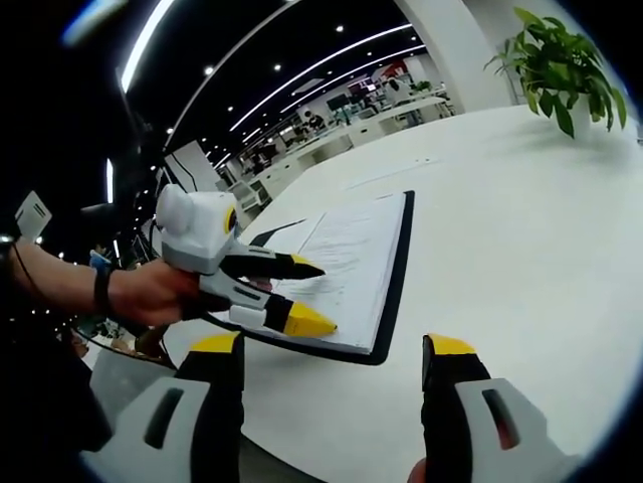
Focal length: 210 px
depth to the spot at x=465, y=384 ... 0.069 meters
depth to the spot at x=211, y=219 ... 0.164 meters
depth to the spot at x=467, y=192 ... 0.286 meters
depth to the spot at x=283, y=354 ... 0.226 meters
depth to the spot at x=358, y=150 ... 0.964 meters
depth to the spot at x=379, y=410 ... 0.129 meters
range to the spot at x=347, y=222 ... 0.390 meters
3D dist the spot at x=211, y=219 to the spot at x=347, y=222 ... 0.264 meters
